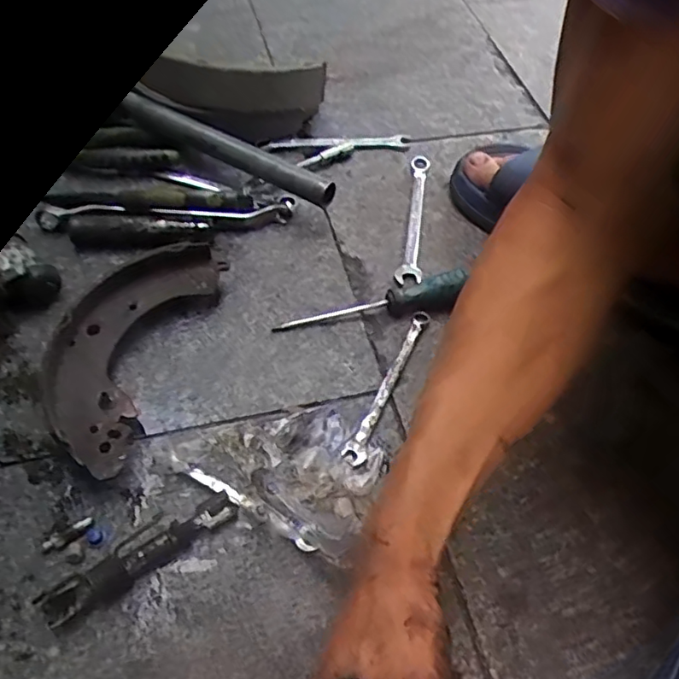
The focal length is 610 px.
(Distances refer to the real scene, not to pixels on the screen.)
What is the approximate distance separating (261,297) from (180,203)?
110mm

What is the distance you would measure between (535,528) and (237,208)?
1.211 ft

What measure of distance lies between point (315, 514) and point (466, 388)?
0.494 ft

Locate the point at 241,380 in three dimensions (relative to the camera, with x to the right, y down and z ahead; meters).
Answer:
(-0.079, 0.033, 0.486)

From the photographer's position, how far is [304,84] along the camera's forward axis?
2.055ft

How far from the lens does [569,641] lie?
390 millimetres

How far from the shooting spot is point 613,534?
1.425 ft

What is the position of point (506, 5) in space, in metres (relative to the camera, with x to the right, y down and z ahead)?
(0.235, -0.468, 0.861)

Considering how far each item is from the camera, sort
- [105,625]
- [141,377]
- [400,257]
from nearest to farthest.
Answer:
[105,625], [141,377], [400,257]

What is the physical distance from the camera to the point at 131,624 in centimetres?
37.5

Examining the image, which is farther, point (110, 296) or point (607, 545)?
point (110, 296)

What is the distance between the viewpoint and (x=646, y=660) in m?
0.384

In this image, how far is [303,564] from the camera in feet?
1.334

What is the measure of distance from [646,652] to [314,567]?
223 millimetres

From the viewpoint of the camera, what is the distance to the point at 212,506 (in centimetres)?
41.4

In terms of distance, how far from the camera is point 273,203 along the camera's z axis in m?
0.594

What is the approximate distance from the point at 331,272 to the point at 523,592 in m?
0.306

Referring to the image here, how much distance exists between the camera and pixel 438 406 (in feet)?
1.087

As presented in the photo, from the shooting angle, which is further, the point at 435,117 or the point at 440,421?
the point at 435,117

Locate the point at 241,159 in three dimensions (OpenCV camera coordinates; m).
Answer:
(-0.095, -0.175, 0.595)

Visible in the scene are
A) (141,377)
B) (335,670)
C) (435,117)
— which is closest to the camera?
(335,670)

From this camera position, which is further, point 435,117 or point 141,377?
point 435,117

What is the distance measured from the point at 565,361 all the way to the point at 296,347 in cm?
22.7
